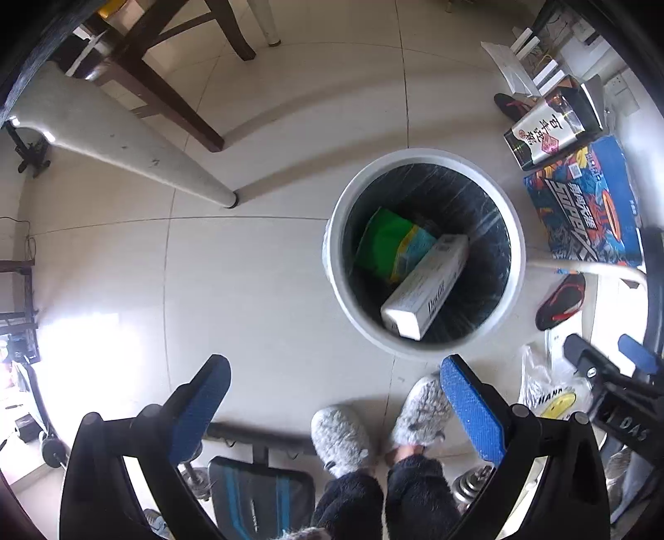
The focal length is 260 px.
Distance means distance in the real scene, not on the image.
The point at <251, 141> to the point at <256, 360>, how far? approximately 53.8 centimetres
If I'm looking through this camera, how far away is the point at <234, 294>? approximately 55.6 centimetres
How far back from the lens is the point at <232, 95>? approximately 54.1 centimetres
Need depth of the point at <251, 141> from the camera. approximately 54.4 centimetres
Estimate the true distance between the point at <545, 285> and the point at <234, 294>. approximately 80.0 centimetres
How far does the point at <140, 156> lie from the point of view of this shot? approximately 22.4 centimetres
